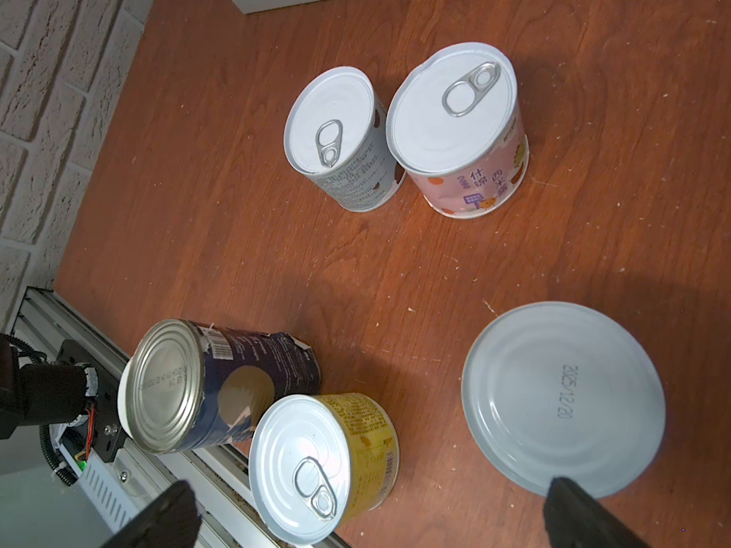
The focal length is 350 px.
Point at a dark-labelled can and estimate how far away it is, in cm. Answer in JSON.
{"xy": [206, 378], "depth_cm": 19.3}
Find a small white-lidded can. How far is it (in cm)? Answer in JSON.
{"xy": [336, 124], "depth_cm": 24.3}
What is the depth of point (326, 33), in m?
0.36
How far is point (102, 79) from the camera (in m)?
0.62
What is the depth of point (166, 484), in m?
0.34
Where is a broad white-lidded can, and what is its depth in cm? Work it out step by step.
Location: (455, 126)
Opposite edges: (388, 144), (521, 120)
Size in the image = √((521 - 388)² + (144 - 120)²) = 135 px
Real size ≈ 7.4 cm
Depth = focal length · real size / size in the image = 350 · 7.4 / 135 = 19.2 cm
